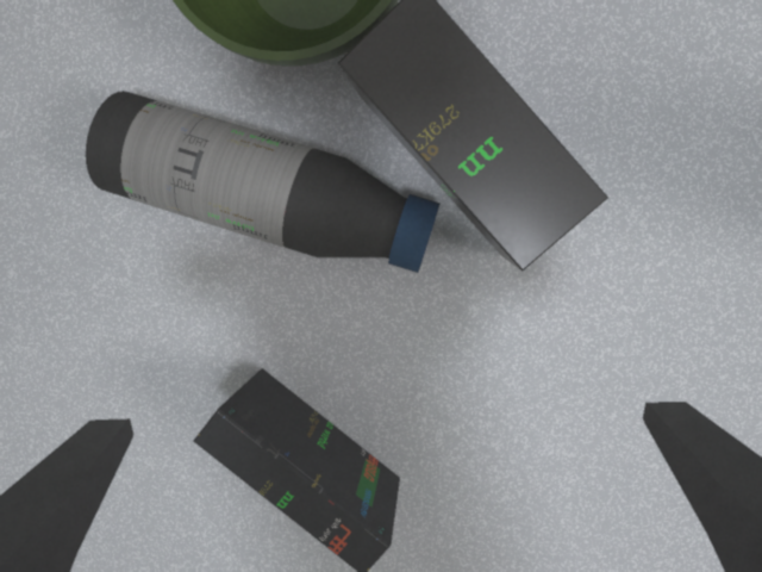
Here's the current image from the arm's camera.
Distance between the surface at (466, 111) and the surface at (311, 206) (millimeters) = 67
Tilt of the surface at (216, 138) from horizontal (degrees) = 39
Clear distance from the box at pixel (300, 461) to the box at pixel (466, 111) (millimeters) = 110
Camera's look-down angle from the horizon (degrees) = 81
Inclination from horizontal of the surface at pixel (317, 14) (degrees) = 0
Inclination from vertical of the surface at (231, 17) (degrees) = 34
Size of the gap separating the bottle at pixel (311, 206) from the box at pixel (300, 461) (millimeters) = 61
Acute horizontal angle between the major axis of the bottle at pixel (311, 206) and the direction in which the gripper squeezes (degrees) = 19
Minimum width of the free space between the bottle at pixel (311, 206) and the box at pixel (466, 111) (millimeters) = 5
